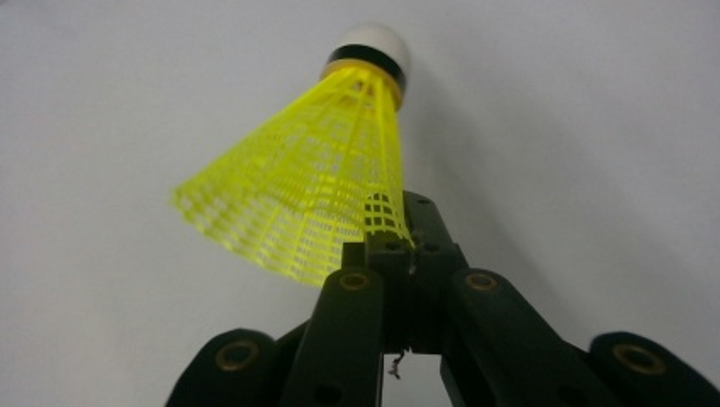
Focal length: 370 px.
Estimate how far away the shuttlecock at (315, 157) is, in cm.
8.4
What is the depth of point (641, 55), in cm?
16.4
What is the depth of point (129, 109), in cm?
18.9
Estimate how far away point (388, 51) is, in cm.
8.4
